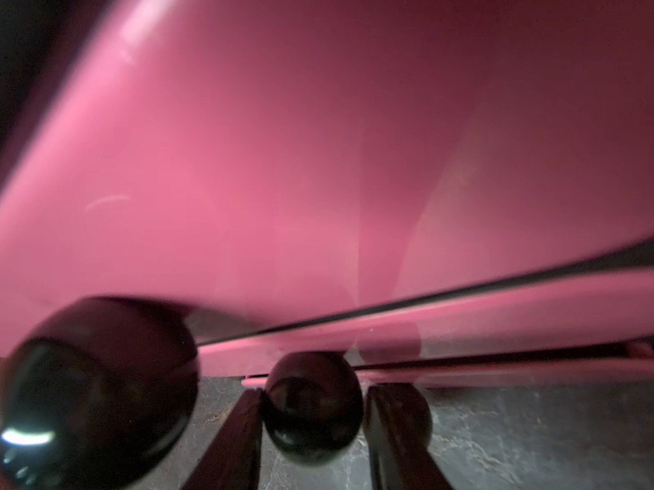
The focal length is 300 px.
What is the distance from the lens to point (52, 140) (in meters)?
0.034

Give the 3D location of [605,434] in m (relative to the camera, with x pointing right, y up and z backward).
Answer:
(0.106, -0.067, -0.125)

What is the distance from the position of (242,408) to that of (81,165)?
2.72 inches

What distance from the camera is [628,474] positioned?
11.9 centimetres

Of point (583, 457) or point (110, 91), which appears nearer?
point (110, 91)

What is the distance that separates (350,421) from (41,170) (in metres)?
0.088

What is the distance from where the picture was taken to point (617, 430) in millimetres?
124

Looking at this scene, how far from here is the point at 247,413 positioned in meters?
0.081

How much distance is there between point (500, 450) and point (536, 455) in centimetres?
1.3

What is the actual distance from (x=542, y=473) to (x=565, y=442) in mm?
15

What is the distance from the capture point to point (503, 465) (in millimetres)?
139

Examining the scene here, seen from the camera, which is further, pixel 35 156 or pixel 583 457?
pixel 583 457

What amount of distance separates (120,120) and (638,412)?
7.09 inches

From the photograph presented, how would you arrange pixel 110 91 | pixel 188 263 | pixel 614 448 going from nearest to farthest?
pixel 110 91
pixel 188 263
pixel 614 448

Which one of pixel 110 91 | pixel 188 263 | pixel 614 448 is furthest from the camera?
pixel 614 448

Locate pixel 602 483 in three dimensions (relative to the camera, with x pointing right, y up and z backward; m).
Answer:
(0.101, -0.082, -0.122)

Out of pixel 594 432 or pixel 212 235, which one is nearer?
pixel 212 235

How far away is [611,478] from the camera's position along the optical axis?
121 millimetres

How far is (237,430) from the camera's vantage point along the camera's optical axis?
0.245ft

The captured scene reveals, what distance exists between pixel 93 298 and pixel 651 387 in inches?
7.26

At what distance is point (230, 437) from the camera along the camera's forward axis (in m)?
0.073

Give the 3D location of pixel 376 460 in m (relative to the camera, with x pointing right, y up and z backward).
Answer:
(0.014, -0.057, -0.089)

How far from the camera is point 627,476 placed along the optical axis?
11.9cm
